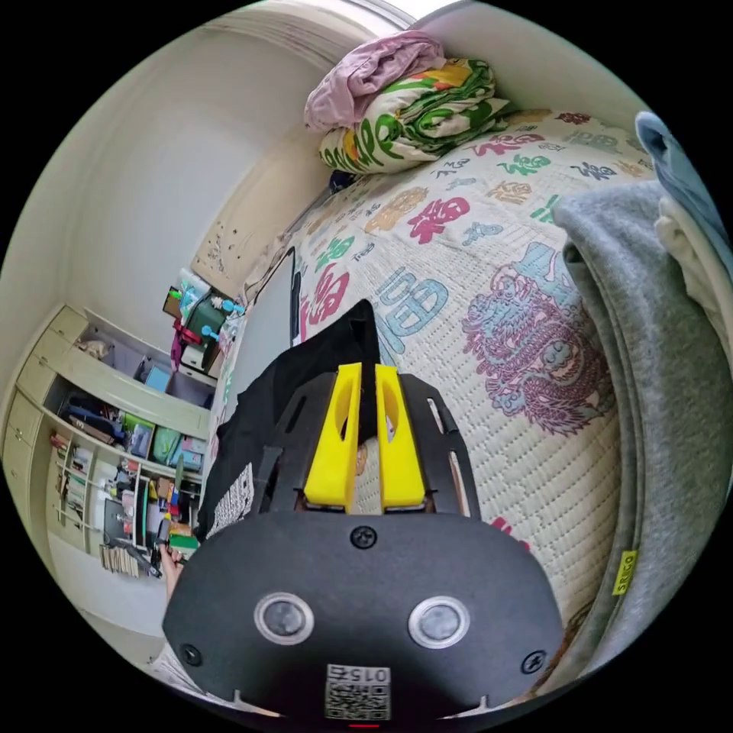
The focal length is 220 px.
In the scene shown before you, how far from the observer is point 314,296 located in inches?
26.15

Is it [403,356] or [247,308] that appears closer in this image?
[403,356]

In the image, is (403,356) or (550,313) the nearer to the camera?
(550,313)

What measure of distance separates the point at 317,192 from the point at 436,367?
229.8cm

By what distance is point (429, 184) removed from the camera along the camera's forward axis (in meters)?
0.53

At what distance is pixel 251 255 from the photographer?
1.93 meters

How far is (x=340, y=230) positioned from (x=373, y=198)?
21.3cm

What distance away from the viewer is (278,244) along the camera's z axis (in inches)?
66.65

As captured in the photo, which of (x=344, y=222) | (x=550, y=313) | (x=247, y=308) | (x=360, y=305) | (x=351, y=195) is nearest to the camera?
(x=550, y=313)

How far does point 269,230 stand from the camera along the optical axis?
181.1 centimetres

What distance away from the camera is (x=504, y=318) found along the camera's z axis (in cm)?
24.1

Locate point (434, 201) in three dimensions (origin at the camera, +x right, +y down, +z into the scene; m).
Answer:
(0.182, -0.462, 0.459)

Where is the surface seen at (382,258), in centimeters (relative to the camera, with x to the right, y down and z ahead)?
(3.7, -28.8, 49.6)

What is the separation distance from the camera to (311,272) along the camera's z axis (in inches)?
31.70

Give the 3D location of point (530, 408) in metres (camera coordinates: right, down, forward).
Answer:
(0.170, 0.037, 0.186)

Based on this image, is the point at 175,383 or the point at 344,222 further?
the point at 175,383

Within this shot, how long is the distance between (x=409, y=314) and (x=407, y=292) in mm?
60

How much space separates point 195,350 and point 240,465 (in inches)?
98.18

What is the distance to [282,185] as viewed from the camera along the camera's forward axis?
1540mm

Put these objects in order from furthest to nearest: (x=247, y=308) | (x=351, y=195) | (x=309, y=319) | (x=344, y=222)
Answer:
(x=247, y=308) > (x=351, y=195) > (x=344, y=222) > (x=309, y=319)

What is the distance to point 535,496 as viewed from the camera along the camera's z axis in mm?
150

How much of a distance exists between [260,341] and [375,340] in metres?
0.68

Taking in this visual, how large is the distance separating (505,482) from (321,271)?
79.5 cm
